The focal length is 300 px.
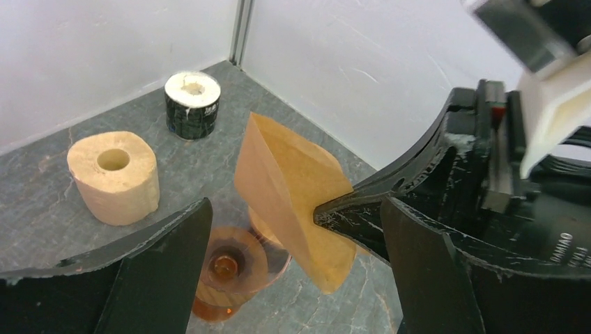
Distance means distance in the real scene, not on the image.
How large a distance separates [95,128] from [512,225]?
0.674 meters

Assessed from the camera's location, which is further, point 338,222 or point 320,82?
point 320,82

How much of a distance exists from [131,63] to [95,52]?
0.256 feet

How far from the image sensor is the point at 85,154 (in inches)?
16.77

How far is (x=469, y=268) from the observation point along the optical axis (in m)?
0.071

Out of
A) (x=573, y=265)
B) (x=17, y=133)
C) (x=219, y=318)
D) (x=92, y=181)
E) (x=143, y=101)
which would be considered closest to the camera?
(x=573, y=265)

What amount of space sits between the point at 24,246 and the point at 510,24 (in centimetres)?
59.1

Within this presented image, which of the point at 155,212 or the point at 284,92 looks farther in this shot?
the point at 284,92

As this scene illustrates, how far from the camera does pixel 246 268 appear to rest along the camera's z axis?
0.365m

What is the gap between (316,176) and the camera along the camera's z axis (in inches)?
7.20

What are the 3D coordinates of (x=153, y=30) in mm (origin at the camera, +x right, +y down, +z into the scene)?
(-296, -278, 602)

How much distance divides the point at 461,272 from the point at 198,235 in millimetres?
97

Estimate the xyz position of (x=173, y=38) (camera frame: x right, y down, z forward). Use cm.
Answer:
(-27.8, -28.3, 65.5)

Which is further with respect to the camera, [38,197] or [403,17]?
[403,17]

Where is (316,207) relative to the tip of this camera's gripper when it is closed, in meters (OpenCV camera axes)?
(0.013, 0.008, 0.051)

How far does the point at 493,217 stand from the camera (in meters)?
0.115

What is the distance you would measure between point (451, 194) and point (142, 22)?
0.645m

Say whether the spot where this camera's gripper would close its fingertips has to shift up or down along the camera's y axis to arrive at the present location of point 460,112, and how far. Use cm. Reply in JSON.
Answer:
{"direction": "up", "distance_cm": 4.2}

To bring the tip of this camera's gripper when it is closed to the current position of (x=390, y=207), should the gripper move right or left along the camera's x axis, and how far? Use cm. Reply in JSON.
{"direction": "right", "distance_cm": 4.1}

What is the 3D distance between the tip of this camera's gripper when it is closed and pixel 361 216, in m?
0.052

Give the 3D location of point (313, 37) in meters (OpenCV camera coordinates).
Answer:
(0.032, -0.311, 0.713)

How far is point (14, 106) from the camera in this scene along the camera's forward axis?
18.70 inches

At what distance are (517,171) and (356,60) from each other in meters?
0.632

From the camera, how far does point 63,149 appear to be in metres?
0.532

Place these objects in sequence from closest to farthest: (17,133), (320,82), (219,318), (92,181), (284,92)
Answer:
(92,181) < (219,318) < (17,133) < (320,82) < (284,92)

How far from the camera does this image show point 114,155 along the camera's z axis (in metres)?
0.447

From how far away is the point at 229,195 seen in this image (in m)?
0.580
